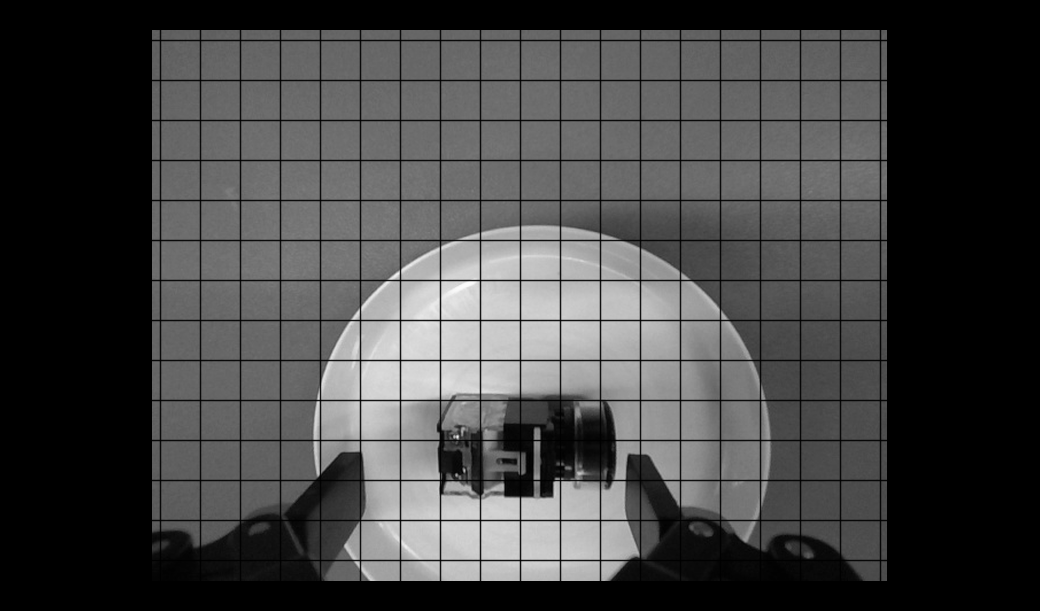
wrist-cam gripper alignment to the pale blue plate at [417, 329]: left by 1.4 in, up by 2.0 in
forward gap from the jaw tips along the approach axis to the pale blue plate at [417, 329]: 1.1 in
